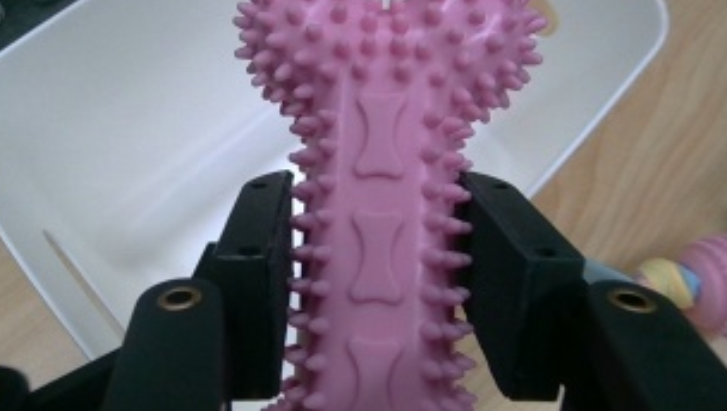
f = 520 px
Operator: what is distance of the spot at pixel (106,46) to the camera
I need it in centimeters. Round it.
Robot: 22 cm
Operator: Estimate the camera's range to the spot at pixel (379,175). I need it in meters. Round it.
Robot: 0.08 m
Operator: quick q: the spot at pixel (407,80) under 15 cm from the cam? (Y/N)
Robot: Y
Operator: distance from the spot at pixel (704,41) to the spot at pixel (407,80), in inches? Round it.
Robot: 17 in
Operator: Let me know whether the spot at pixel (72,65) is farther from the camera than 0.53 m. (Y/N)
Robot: N
